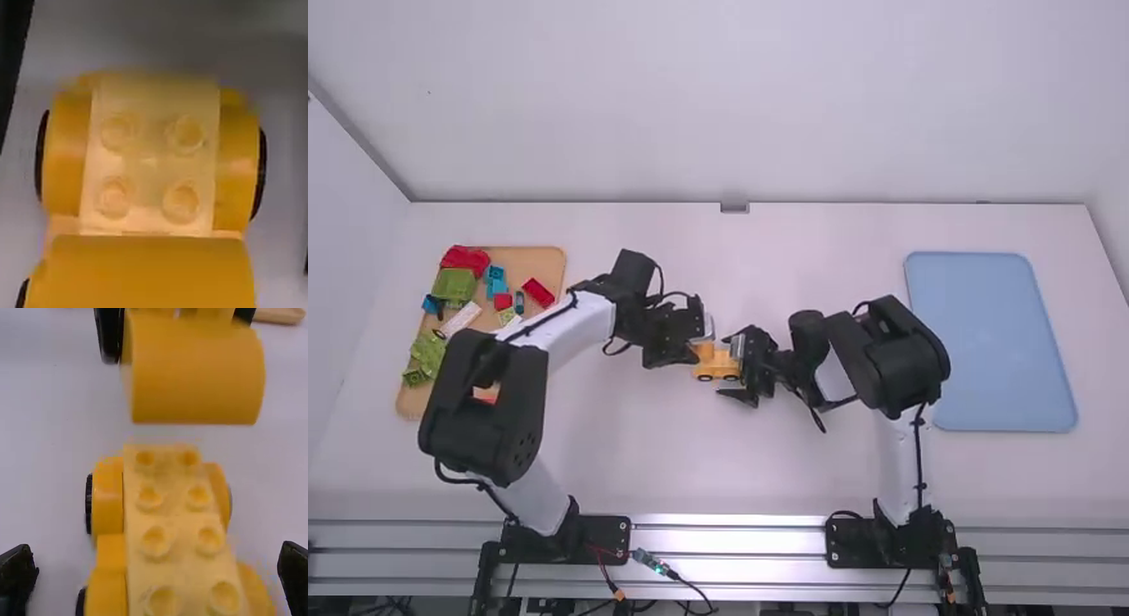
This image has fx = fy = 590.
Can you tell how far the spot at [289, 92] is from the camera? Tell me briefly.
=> The depth is 0.193 meters.
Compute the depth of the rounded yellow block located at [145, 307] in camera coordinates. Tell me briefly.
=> Depth: 0.083 meters.
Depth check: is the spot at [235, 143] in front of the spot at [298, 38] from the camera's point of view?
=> Yes
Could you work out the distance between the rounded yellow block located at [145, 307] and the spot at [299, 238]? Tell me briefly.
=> Straight line: 0.106 meters.
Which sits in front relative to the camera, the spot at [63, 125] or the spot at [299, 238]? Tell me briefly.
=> Pretty sure it's the spot at [63, 125].
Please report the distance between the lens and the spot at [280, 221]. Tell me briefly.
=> It's 0.180 meters away.
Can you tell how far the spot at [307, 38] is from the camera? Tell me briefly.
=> Close to 0.199 meters.
